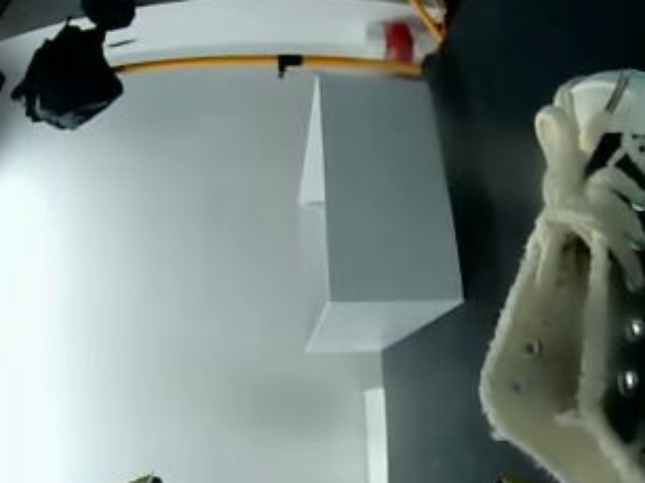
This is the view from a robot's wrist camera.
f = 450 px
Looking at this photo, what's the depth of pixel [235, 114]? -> 198.0 centimetres or so.
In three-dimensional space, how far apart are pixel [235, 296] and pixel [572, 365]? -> 157.5 centimetres or so.
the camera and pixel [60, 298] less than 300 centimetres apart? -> yes
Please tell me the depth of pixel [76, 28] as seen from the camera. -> About 129.9 centimetres.
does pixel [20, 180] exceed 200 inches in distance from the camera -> no
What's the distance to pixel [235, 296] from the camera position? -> Close to 167.5 centimetres.
